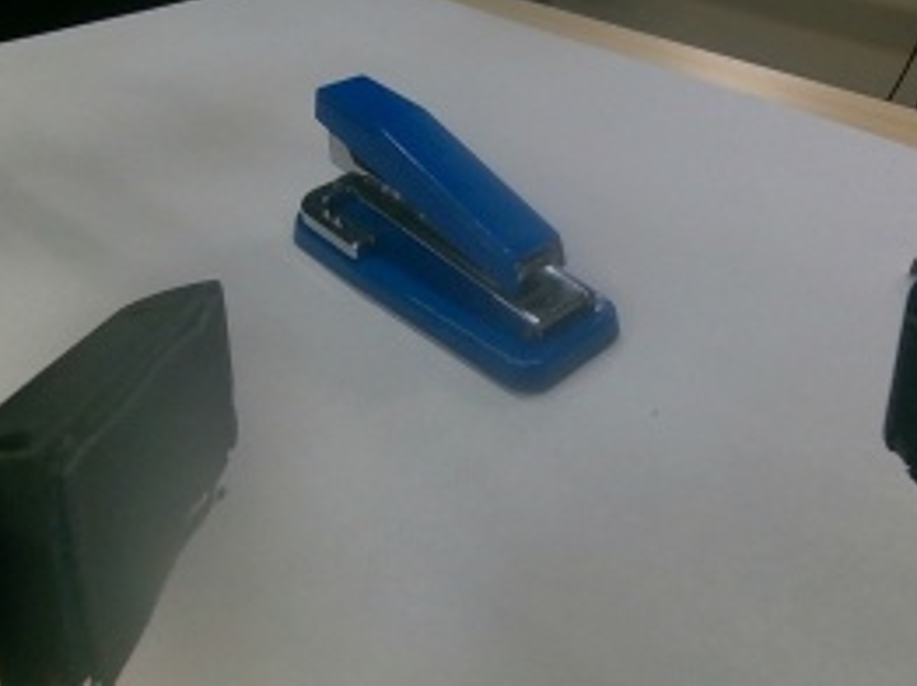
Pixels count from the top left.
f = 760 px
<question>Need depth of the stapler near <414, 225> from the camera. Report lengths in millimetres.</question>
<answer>270 mm.</answer>
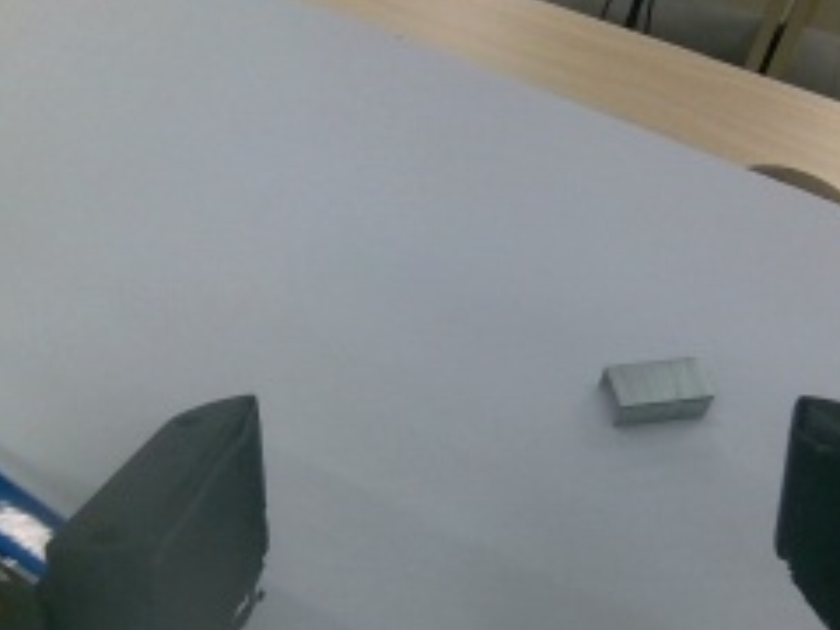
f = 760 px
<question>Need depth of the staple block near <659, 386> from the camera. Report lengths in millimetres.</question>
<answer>180 mm.</answer>
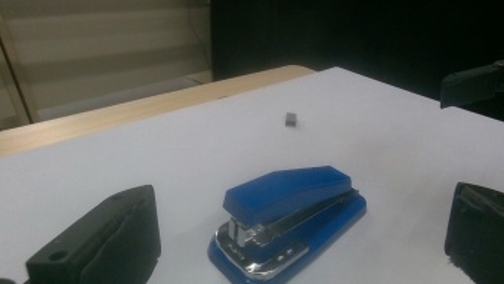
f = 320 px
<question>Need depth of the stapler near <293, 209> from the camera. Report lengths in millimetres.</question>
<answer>208 mm.</answer>
